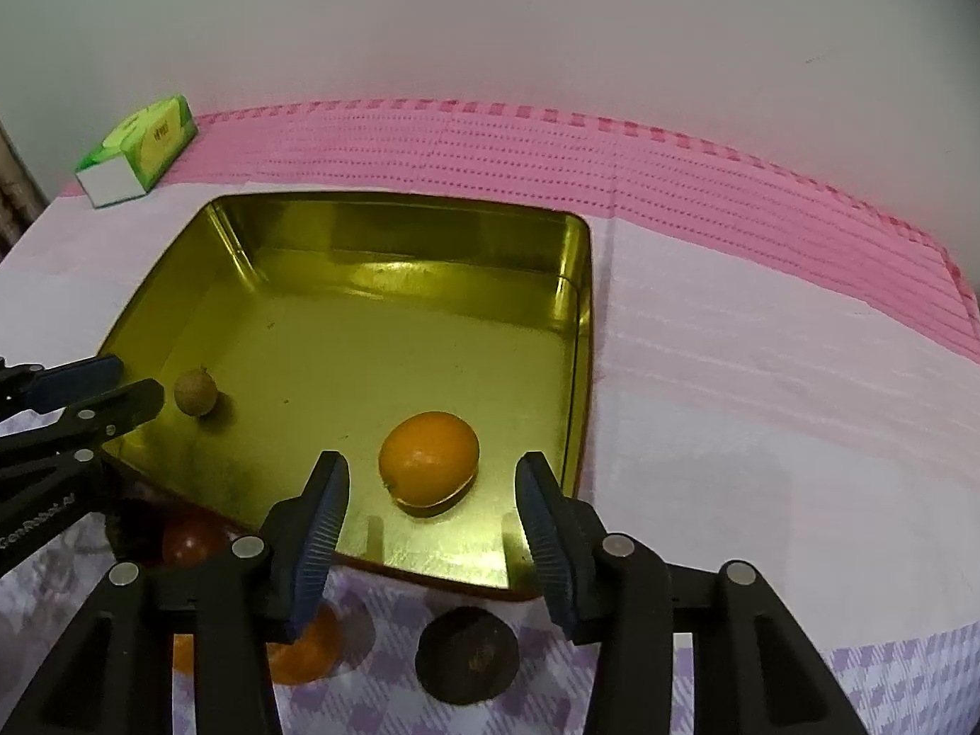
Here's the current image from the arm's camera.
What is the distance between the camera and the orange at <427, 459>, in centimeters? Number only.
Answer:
16.2
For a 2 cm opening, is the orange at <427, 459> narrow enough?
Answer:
no
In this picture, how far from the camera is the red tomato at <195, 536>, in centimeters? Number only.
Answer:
15.5
